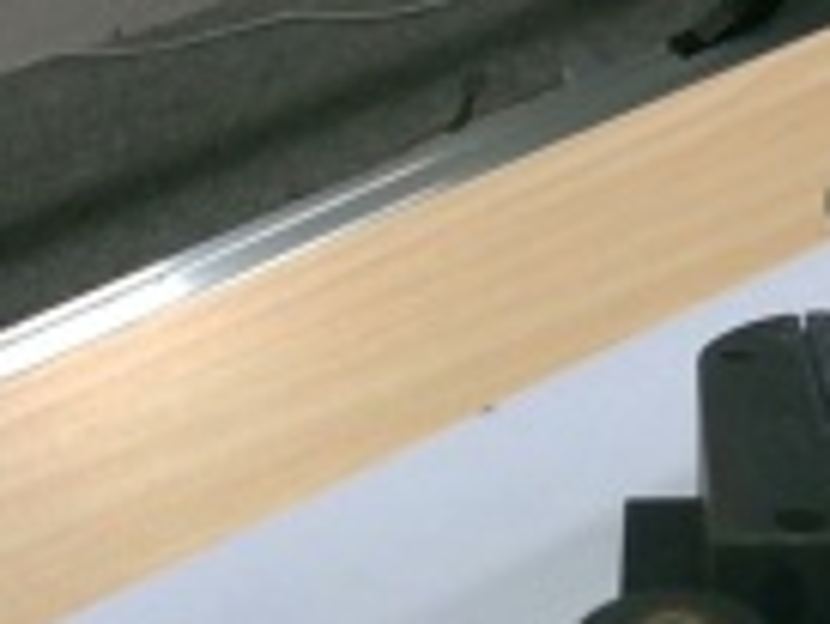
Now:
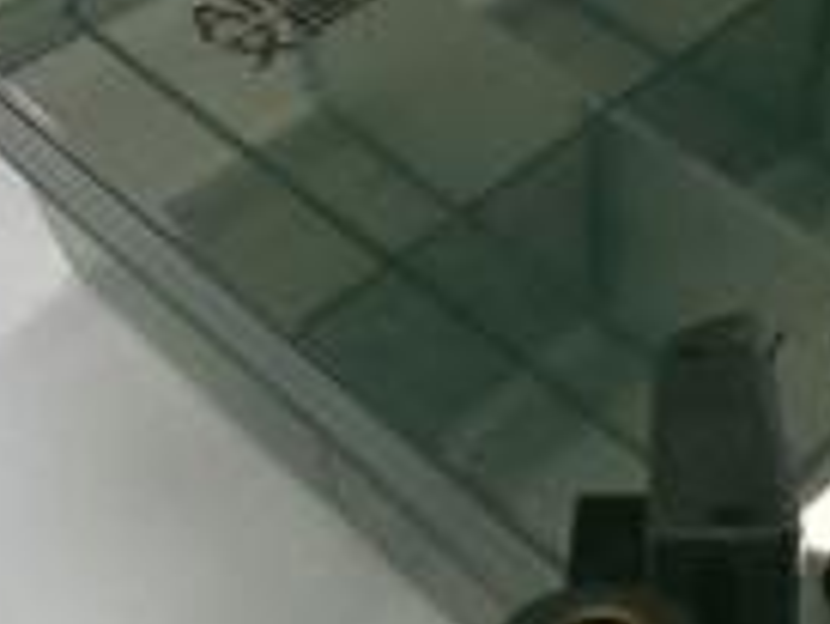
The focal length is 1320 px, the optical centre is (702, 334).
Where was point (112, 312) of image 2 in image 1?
out of view
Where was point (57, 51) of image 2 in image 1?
out of view
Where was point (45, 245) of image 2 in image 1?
out of view
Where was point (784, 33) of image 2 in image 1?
out of view
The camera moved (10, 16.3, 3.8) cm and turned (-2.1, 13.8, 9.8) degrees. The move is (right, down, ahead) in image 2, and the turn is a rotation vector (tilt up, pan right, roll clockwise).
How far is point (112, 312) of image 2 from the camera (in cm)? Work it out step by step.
Match in image 1: out of view, so can't triangulate
Depth by eye ~ 18.7 cm
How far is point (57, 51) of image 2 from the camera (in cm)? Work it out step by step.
Match in image 1: out of view, so can't triangulate
Depth by eye ~ 16.9 cm
